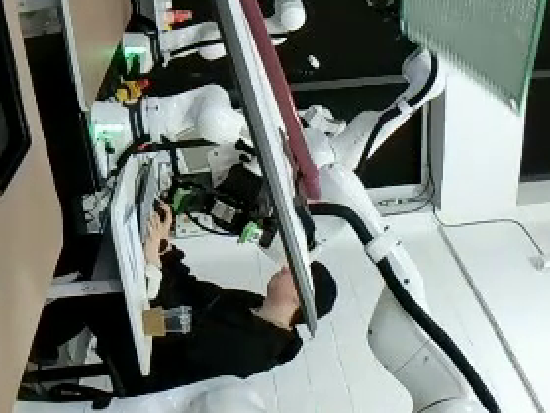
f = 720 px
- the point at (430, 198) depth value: 5302 millimetres.
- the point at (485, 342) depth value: 4000 millimetres.
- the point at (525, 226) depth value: 5033 millimetres.
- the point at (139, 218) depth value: 2304 millimetres.
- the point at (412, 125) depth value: 5130 millimetres.
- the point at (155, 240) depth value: 2574 millimetres.
